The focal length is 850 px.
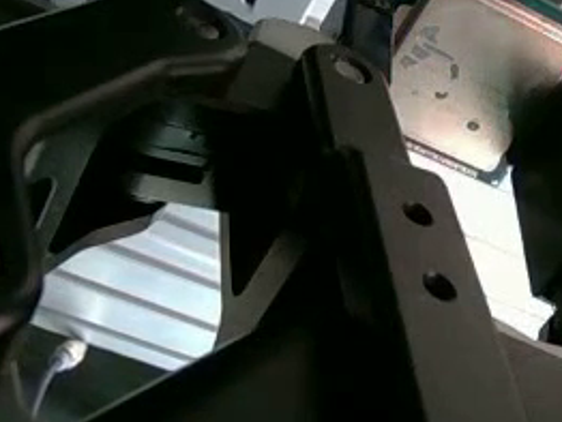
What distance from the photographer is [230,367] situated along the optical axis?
0.248 ft

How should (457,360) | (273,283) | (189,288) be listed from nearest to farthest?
(457,360) < (273,283) < (189,288)

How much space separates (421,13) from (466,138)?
0.087 feet

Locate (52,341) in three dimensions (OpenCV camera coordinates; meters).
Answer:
(-0.150, 0.086, 0.610)

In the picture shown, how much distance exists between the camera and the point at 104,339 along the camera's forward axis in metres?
0.602

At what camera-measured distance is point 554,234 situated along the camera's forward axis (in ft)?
0.430

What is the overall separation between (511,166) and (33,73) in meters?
0.092

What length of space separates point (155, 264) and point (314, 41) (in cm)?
42.4

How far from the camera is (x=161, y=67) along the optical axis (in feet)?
0.328

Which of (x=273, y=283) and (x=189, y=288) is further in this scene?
(x=189, y=288)

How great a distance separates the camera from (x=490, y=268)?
0.496m

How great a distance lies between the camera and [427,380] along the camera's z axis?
0.229 feet

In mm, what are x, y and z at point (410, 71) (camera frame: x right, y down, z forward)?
(22, -24, 143)

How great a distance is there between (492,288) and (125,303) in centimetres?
23.3

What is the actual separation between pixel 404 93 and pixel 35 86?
0.239ft

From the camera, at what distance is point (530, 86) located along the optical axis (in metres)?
0.143

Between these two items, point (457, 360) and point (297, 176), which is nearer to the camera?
point (457, 360)

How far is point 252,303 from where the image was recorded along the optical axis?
0.103m

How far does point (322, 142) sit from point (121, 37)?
26 millimetres

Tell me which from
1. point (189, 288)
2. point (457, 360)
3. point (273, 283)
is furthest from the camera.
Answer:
point (189, 288)

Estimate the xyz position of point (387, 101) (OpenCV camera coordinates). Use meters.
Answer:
(0.014, -0.014, 0.108)

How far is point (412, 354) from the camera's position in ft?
0.235
